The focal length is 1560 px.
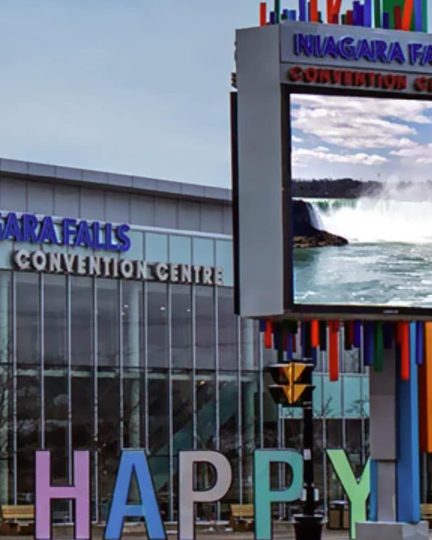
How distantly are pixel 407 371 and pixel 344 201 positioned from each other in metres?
3.90

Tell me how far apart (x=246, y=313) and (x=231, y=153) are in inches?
127

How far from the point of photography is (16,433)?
61.5 metres

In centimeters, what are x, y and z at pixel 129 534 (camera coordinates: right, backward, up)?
(-290, -5209, -885)

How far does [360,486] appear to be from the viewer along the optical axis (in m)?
40.8

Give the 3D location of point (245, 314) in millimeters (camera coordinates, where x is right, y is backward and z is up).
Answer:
(584, -30924, -878)

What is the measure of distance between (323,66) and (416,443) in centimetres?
824

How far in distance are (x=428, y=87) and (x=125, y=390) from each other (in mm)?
35161

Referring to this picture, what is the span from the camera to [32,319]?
62.3 meters

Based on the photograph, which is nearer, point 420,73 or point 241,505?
point 420,73

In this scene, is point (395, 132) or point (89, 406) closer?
point (395, 132)

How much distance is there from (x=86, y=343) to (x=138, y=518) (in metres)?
8.02

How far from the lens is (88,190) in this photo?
215ft

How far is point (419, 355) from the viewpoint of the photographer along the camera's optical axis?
3267 centimetres

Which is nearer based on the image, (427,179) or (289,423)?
(427,179)

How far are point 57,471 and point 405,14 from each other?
33927 mm

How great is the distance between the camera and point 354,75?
31701 millimetres

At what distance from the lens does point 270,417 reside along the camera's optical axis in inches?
2790

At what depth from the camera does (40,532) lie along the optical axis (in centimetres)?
3920

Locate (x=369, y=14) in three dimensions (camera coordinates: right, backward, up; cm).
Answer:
(321, -3282, 535)

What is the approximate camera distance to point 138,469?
38.3 m
